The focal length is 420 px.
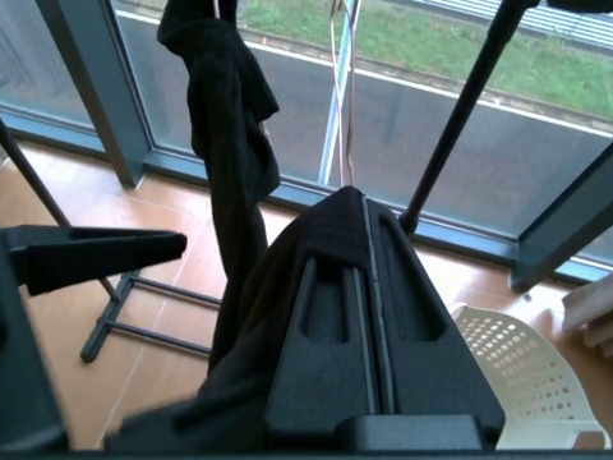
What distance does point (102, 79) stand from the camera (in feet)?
4.486

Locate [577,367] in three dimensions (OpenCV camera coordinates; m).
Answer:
(0.946, 0.478, 1.380)

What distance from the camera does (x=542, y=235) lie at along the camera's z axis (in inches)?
54.53

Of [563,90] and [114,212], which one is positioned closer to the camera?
[563,90]

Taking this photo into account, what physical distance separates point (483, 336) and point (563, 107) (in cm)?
71.9

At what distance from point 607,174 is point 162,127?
1.528 meters

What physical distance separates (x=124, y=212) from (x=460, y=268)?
4.376ft

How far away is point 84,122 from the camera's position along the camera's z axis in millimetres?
1783

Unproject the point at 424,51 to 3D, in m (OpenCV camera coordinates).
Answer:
(0.319, -0.476, 1.091)

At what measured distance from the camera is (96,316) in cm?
141.3

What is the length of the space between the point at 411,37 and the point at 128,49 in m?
0.932

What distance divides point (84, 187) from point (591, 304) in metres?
1.915

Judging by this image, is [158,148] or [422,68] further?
[158,148]

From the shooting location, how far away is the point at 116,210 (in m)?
1.659

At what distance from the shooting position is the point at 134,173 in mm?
1686

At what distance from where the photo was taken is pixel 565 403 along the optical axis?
1120mm

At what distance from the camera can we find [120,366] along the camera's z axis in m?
1.297

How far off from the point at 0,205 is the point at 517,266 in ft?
6.547

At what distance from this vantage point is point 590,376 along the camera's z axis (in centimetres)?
136.8

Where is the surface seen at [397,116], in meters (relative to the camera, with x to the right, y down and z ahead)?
(0.290, -0.353, 1.286)
